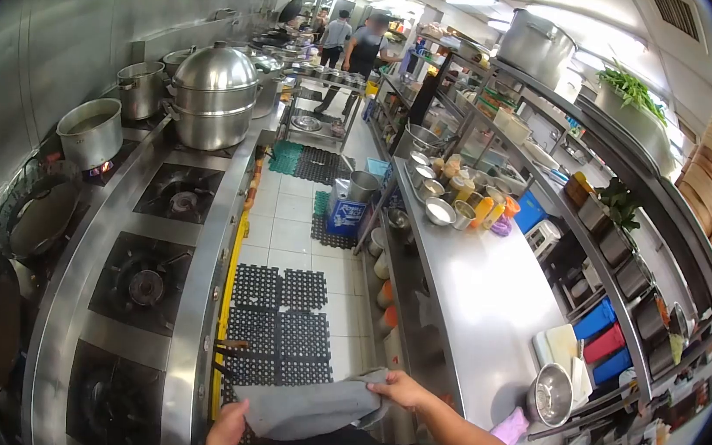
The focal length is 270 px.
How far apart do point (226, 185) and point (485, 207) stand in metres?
1.13

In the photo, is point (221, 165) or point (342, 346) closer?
point (221, 165)

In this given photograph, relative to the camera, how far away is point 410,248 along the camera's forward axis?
1.43m

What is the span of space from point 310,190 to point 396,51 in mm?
3838

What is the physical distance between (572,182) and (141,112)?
1.78 metres

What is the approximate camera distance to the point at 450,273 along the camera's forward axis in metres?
0.96

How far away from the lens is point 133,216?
0.75 m

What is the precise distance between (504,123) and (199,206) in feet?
4.04

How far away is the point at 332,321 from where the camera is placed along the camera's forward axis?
148.8 centimetres

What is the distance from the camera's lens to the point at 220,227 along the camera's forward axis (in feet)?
2.62

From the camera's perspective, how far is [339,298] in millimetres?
1636

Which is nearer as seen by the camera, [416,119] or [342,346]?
[342,346]

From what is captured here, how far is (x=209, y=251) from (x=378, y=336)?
39.20 inches

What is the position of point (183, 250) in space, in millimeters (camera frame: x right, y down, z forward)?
(-519, 86, 684)

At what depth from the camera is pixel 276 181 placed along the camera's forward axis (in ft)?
7.10

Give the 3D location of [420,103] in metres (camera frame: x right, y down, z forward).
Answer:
(0.454, -0.822, 1.690)

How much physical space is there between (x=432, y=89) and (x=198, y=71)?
144.1 cm

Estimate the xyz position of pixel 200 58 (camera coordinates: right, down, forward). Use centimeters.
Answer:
(-63.6, -67.0, 80.3)

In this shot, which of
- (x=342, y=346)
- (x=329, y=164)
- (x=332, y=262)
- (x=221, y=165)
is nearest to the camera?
(x=221, y=165)

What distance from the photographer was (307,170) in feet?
7.92

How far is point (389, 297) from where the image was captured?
1328mm

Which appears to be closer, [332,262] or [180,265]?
[180,265]

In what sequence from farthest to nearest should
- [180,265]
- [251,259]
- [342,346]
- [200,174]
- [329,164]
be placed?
[329,164] → [251,259] → [342,346] → [200,174] → [180,265]
